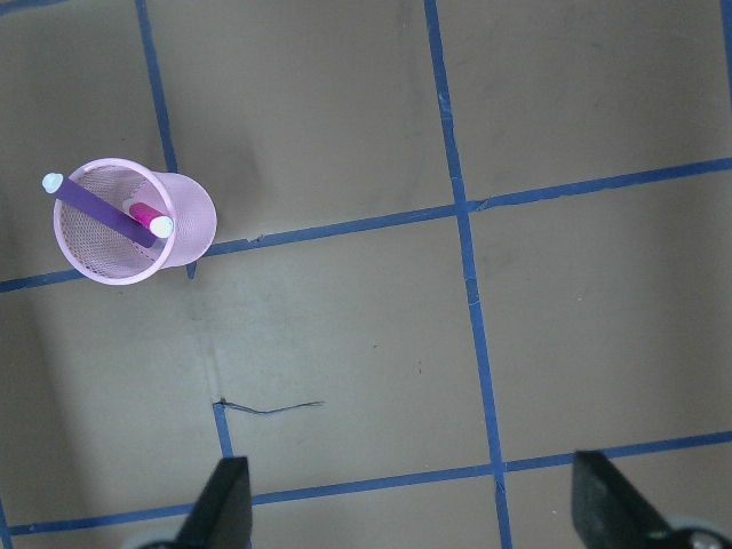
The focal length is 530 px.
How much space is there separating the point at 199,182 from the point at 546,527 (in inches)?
17.52

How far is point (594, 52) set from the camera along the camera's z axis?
0.44 metres

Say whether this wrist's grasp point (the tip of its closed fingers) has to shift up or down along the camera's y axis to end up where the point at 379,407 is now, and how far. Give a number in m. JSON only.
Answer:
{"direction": "down", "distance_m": 0.064}

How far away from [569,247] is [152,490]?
44.5 centimetres

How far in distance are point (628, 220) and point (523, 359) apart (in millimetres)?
150

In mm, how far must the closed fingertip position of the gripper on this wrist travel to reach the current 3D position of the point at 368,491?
365

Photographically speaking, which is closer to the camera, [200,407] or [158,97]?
[158,97]

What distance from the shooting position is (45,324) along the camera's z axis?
0.49m

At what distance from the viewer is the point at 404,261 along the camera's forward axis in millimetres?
468

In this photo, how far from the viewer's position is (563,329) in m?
0.47

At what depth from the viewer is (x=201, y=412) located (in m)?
0.49

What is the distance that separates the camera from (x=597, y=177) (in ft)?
1.48

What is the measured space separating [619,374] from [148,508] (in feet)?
1.50

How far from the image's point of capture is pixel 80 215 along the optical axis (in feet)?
1.30

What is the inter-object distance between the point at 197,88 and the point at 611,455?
1.609 feet

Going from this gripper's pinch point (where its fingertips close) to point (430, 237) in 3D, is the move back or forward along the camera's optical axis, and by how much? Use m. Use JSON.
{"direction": "forward", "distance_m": 0.304}

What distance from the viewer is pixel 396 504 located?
1.626 feet

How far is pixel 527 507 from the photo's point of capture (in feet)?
1.60

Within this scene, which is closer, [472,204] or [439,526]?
[472,204]

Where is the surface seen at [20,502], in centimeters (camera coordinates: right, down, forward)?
(-34.1, 22.3, 51.6)

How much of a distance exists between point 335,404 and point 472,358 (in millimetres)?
131

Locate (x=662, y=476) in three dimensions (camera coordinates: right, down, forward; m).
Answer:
(0.266, 0.183, 0.479)

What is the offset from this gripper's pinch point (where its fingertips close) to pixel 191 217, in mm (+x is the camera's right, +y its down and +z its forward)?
(-149, -102, 253)

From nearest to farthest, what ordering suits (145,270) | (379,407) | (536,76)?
1. (145,270)
2. (536,76)
3. (379,407)

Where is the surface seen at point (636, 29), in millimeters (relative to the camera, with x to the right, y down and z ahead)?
(221, -202, 436)

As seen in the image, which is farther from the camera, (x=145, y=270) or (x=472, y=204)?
(x=472, y=204)

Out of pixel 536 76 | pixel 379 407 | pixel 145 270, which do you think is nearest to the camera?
pixel 145 270
